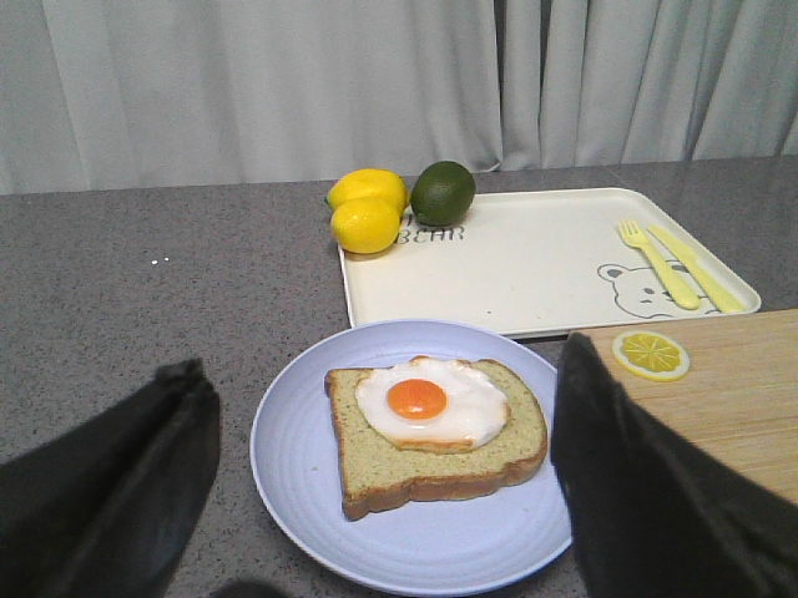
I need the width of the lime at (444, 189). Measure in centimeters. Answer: 6cm
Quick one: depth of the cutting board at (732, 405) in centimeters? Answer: 44cm
